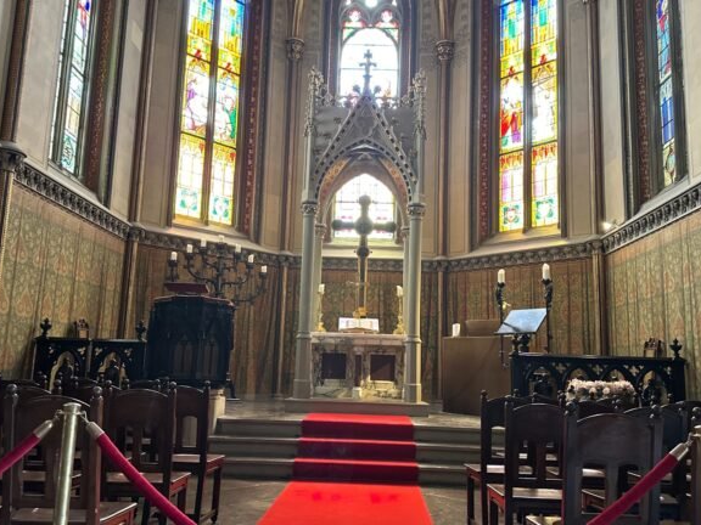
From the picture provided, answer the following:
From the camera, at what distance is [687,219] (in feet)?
31.8

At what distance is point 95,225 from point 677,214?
394 inches

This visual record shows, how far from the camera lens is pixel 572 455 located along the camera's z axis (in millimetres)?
3150

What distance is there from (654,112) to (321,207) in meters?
6.52

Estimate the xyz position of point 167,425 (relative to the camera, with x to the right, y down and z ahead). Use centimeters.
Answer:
(-120, 108, 422)

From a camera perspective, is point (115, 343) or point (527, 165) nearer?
point (115, 343)

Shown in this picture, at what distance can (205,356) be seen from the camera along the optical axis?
916cm

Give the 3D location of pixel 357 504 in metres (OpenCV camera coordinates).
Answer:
(0.07, 2.37, 6.27)

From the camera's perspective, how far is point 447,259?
16.0 meters

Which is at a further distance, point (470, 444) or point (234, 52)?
point (234, 52)

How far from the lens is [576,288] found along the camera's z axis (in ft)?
44.9

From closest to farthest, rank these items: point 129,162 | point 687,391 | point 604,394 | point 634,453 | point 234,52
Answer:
point 634,453 < point 604,394 < point 687,391 < point 129,162 < point 234,52

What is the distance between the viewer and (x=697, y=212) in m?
9.33

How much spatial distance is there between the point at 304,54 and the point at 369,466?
41.0 ft

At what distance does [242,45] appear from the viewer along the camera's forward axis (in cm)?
1654

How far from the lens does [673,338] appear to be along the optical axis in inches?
393

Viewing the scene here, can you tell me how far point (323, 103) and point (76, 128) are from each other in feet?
15.3

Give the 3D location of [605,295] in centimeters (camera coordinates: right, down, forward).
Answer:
(520, 68, 1307)

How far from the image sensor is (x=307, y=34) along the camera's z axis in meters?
17.2

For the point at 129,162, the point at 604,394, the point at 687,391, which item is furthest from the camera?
the point at 129,162

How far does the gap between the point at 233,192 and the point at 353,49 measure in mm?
5342

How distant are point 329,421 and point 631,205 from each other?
24.3ft

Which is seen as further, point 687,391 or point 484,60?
point 484,60
